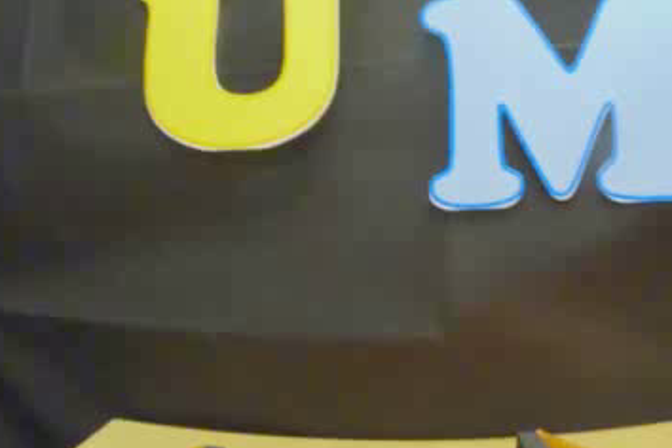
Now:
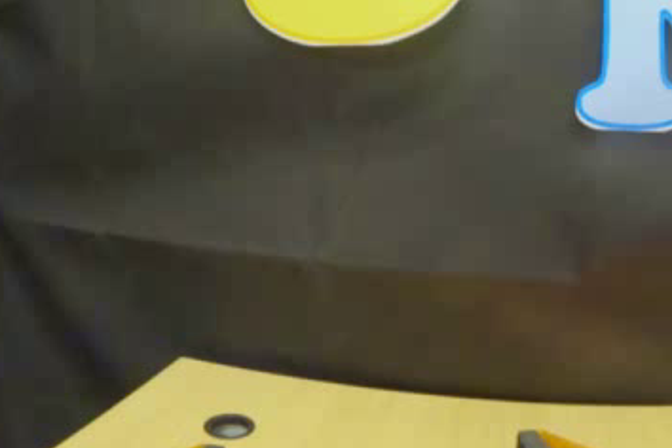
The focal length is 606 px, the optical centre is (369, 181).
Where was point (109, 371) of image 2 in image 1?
[48, 433]
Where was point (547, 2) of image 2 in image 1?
[403, 102]
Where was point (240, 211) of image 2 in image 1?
[154, 291]
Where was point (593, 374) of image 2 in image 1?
[465, 412]
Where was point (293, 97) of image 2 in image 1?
[192, 189]
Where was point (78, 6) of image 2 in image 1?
[3, 110]
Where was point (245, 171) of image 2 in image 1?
[156, 257]
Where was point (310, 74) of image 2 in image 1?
[207, 169]
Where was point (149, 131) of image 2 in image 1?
[71, 224]
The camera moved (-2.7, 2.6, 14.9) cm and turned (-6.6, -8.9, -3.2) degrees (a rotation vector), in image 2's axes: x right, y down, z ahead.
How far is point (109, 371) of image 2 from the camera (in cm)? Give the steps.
Same point in image 1: (48, 433)
Lens distortion: too large to triangulate
Depth ≈ 86.0 cm
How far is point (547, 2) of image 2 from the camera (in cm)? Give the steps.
Same point in image 1: (403, 102)
Lens distortion: too large to triangulate
Depth ≈ 68.1 cm
